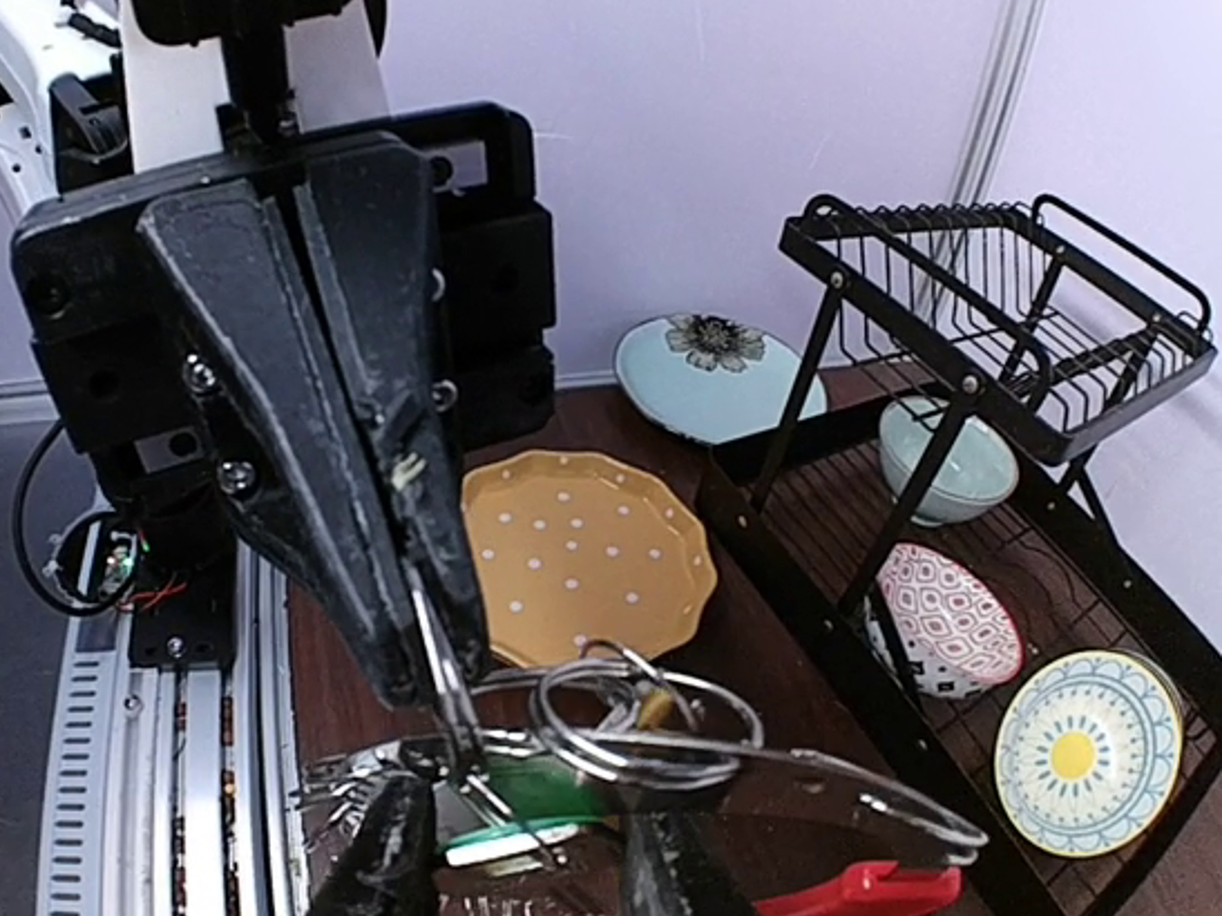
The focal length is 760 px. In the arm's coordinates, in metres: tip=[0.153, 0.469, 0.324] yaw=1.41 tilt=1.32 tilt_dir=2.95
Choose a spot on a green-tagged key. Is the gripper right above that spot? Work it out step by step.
Green-tagged key: pixel (508, 841)
Going straight down, the gripper lands at: (529, 810)
Gap right in the image ≈ -0.003 m
Gap up in the image ≈ -0.008 m
Image right, in the arm's axes = (cos(yaw), sin(yaw)) = (cos(1.41), sin(1.41)) = (0.160, 0.987)
Image up, in the arm's axes = (-sin(yaw), cos(yaw)) = (-0.987, 0.160)
Move = gap right · image right + gap up · image up = -0.003 · (0.160, 0.987) + (-0.008) · (-0.987, 0.160) = (0.007, -0.004) m
Target = tip + move = (0.153, 0.469) + (0.007, -0.004) = (0.160, 0.465) m
Distance to move = √(0.007² + (-0.004)²) = 0.008 m
Lined up (within 0.02 m)? 0.008 < 0.02, so yes
